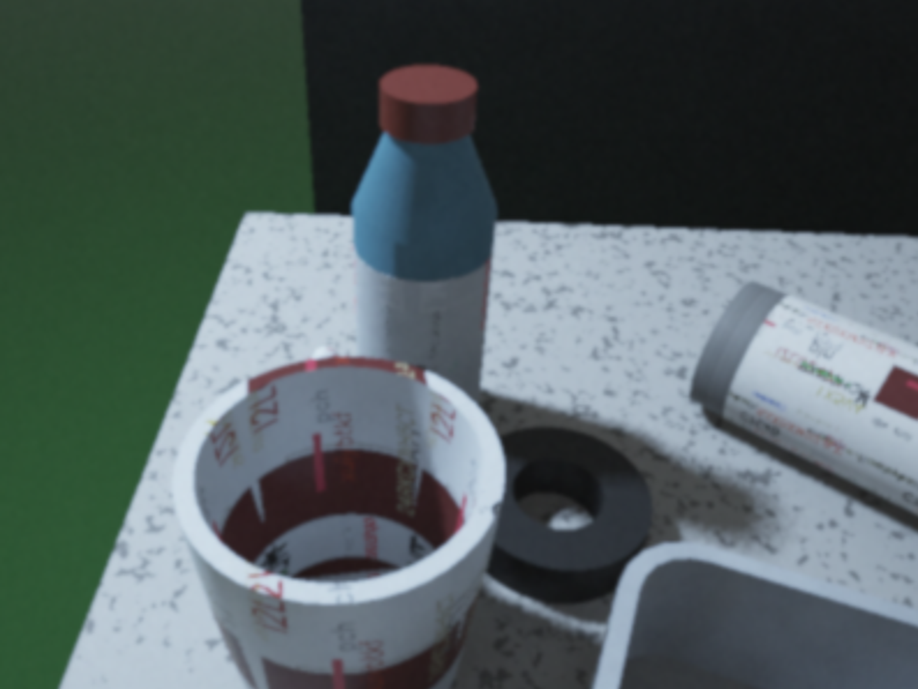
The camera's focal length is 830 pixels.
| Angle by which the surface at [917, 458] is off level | 72° |
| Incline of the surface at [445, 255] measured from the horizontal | 89° |
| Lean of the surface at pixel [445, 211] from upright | 23° |
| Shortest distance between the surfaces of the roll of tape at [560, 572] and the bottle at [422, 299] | 0.7 inches |
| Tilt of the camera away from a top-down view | 51° |
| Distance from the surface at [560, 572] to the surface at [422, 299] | 3.9 inches |
